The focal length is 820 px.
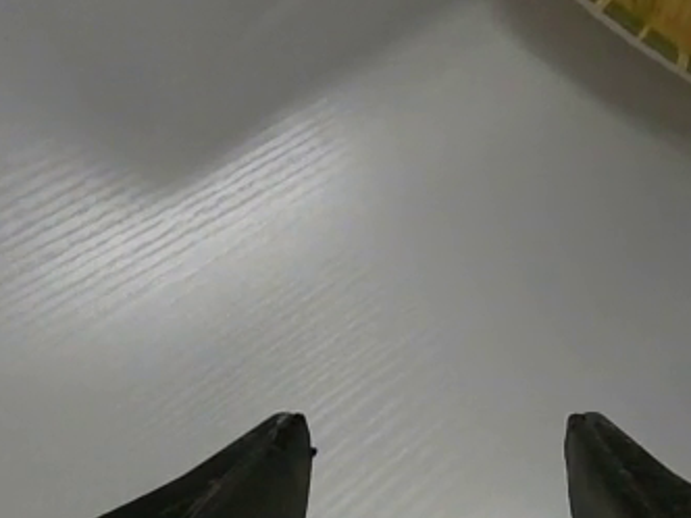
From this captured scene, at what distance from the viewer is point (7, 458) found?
22.6 cm

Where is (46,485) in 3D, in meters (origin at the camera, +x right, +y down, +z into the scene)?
(-0.079, 0.061, 0.226)

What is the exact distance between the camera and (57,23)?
0.840 feet

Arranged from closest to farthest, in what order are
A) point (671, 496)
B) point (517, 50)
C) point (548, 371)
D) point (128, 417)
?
point (671, 496)
point (128, 417)
point (548, 371)
point (517, 50)

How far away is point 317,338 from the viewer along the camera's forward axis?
249 mm

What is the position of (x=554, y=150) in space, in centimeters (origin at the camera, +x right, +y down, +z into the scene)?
(7.3, -3.7, 27.9)

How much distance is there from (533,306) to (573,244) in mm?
27

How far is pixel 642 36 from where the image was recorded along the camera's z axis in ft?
0.846

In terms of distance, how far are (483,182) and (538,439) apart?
8.7 cm

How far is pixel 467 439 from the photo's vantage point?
250 millimetres

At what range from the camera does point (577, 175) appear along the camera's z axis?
279mm

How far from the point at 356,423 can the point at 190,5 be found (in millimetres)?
137

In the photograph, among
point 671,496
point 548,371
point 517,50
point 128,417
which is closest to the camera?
point 671,496

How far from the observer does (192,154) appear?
10.02 inches

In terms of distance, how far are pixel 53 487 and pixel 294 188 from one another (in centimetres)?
10.9

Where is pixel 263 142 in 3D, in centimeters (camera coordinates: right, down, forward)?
(-2.4, -3.5, 26.0)

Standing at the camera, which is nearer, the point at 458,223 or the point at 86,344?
the point at 86,344

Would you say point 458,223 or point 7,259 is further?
point 458,223

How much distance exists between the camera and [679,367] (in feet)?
0.888

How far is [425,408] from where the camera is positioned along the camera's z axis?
0.250 metres

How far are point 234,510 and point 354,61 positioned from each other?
194 mm

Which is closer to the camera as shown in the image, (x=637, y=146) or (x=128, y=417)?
(x=128, y=417)

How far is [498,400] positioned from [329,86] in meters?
0.114
